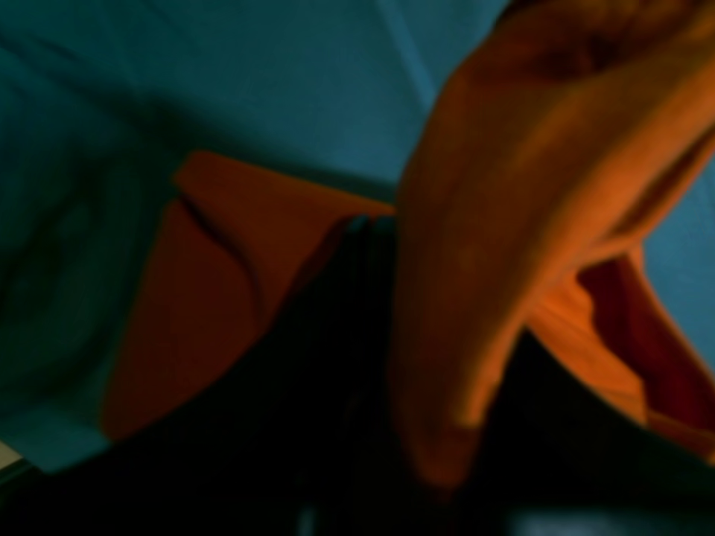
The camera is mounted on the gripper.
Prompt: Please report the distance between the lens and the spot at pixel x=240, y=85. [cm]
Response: 21.2 cm.

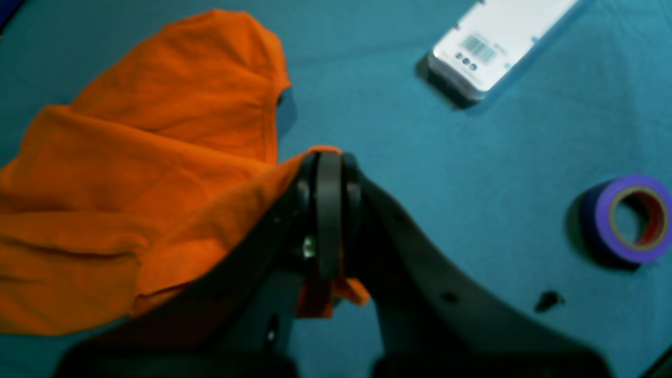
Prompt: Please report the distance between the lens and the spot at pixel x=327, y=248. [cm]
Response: 9.4 cm.

